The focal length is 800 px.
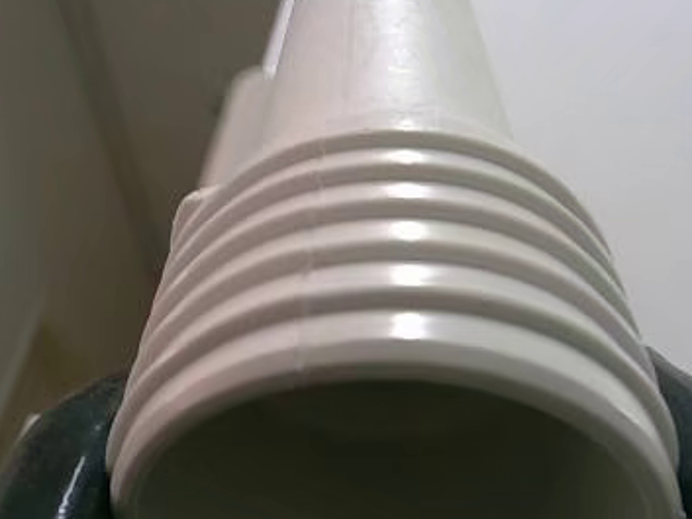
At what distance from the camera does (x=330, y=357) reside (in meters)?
0.05

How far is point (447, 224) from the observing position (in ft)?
0.21

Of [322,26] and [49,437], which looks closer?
[49,437]

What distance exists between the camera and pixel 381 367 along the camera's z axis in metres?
0.05

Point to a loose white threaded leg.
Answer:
[393,431]

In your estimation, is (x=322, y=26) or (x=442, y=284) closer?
(x=442, y=284)

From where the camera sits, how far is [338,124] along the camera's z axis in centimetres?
7.0

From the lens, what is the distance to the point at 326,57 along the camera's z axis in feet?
0.32

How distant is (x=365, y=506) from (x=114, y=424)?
0.091 feet

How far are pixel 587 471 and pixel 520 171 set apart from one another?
0.091 feet

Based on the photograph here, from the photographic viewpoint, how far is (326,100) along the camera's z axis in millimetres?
89

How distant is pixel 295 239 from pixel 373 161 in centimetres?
1.0

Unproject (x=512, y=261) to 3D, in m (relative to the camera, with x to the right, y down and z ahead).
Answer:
(0.013, 0.000, 0.061)

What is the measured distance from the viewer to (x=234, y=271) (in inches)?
2.44

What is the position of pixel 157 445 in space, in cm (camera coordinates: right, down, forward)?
(-1.4, 1.4, 6.0)

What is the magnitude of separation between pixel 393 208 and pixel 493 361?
15mm

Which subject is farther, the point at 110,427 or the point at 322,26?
the point at 322,26

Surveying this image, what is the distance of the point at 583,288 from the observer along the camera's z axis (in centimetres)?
6.4
